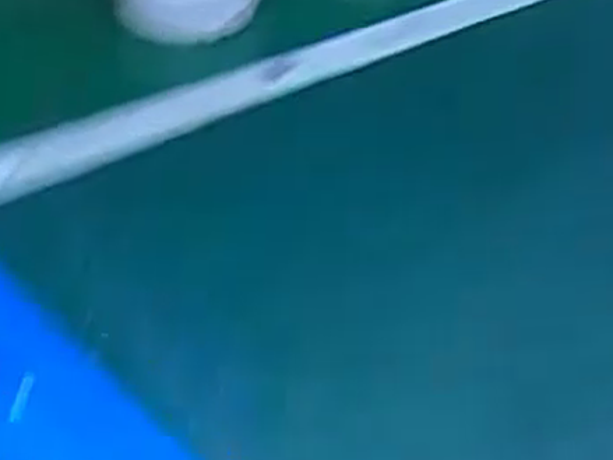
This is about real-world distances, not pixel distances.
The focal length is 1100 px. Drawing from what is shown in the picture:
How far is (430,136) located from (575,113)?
12.9 centimetres

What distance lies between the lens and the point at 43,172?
0.77 m

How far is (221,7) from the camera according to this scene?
901 mm

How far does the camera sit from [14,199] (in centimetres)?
75.4

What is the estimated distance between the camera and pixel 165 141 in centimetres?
81.4

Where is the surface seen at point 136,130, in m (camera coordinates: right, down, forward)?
(-0.129, -0.075, 0.816)

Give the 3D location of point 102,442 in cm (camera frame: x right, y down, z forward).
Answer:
(-11.0, 11.4, 59.1)

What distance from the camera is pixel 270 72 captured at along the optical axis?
87.3cm

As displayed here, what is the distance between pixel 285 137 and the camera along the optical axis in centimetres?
85.7

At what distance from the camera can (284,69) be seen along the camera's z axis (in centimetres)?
87.8

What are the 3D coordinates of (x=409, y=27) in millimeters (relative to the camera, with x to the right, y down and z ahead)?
(87, -172, 929)

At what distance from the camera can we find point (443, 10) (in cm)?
95.3

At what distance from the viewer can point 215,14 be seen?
2.961 ft
